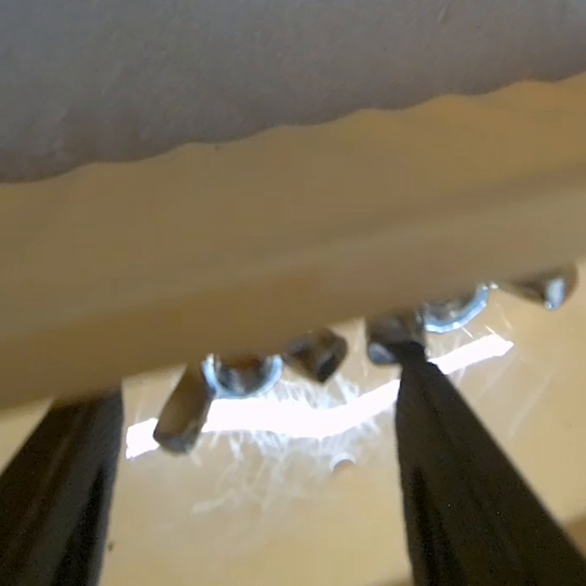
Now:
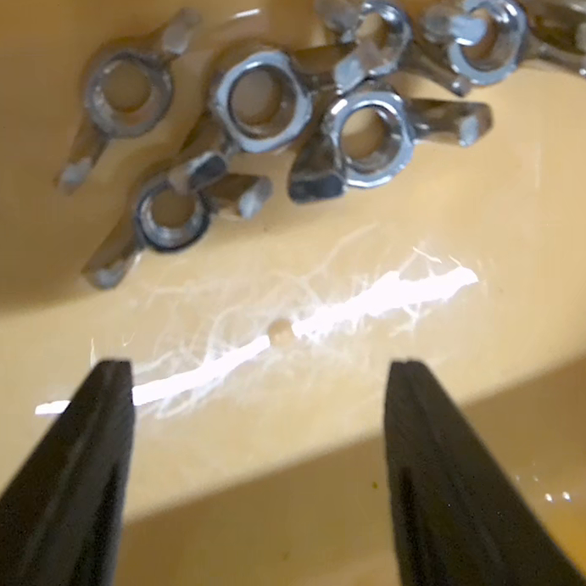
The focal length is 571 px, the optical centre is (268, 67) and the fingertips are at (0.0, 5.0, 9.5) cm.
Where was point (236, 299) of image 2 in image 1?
[302, 438]
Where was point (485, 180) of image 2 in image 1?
[556, 316]
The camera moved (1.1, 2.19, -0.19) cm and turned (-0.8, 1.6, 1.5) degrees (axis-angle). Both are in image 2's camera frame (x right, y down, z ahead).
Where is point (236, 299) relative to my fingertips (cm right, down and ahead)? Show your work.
In image 1: (302, 438)
Lens distortion: small
With the camera's turn undone = (302, 438) rotated by (0.8, -1.6, -1.5) degrees = (295, 425)
Parallax in y = 425 - 299 = 126 px
Pixels from centre = 425 - 67 = 358 px
Depth = (focal length * move down - pixels from centre * move ahead) / parallax = (571 * 2.19 - 358 * (-0.19)) / 126 = (1250.49 - (-68.02)) / 126 = 1318.51 / 126 = 10.5 cm
Right of the camera ≈ -0.6 cm
Down from the camera ≈ 4.0 cm
Offset = (right, down, depth) - fingertips = (-0.6, 4.0, 10.5) - (0.0, 5.0, 9.5) = (-0.6, -1.0, 1.0) cm
Between the fingers? maybe
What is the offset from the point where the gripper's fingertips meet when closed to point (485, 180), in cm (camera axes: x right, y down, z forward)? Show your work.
In image 1: (556, 316)
Lens distortion: small
With the camera's turn undone = (556, 316) rotated by (0.8, -1.6, -1.5) degrees = (541, 296)
Parallax in y = 296 - 180 = 116 px
Pixels from centre = 296 - 67 = 229 px
Depth = (focal length * move down - pixels from centre * move ahead) / parallax = (571 * 2.19 - 229 * (-0.19)) / 116 = (1250.49 - (-43.51)) / 116 = 1294 / 116 = 11.2 cm
Right of the camera = (x - centre x) * depth / focal length = (485 - 268) * 11.2 / 571 = 4.3 cm
Down from the camera = (y - centre y) * depth / focal length = (180 - 67) * 11.2 / 571 = 2.2 cm
Offset = (right, down, depth) - fingertips = (4.3, 2.2, 11.2) - (0.0, 5.0, 9.5) = (4.3, -2.8, 1.7) cm
Between the fingers? no
